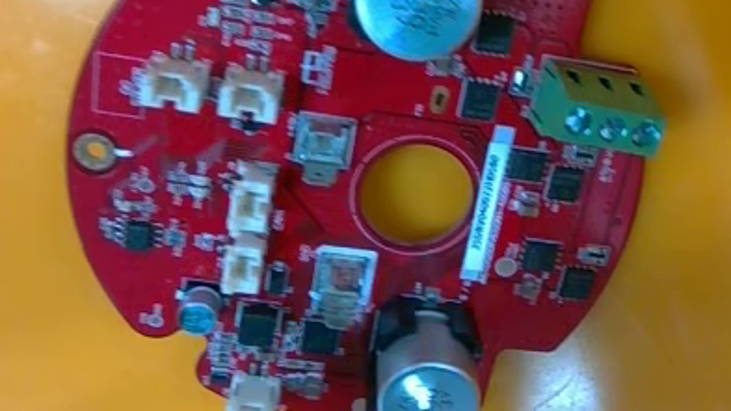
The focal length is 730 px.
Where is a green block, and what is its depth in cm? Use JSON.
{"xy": [596, 105], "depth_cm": 10.1}
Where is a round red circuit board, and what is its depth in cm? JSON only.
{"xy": [298, 145], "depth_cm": 11.2}
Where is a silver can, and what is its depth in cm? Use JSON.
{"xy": [432, 393], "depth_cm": 11.2}
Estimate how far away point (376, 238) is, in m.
0.12
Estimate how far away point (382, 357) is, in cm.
11.7
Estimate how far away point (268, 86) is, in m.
0.10
